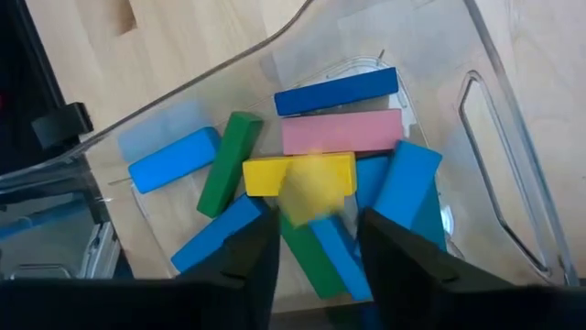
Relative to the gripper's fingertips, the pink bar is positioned 0.019 m to the right, 0.010 m up and 0.085 m forward.
